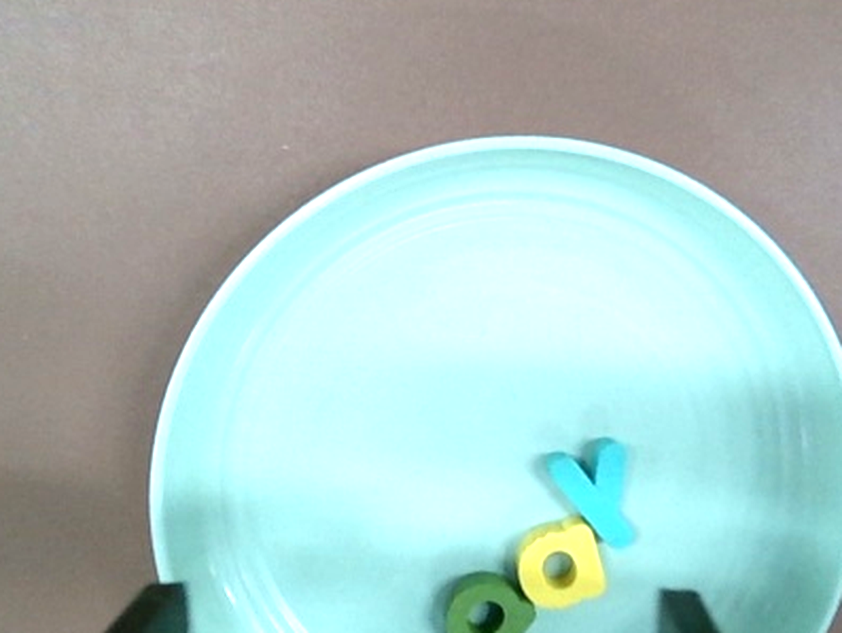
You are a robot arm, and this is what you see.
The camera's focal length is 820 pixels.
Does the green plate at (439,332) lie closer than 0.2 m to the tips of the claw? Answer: Yes
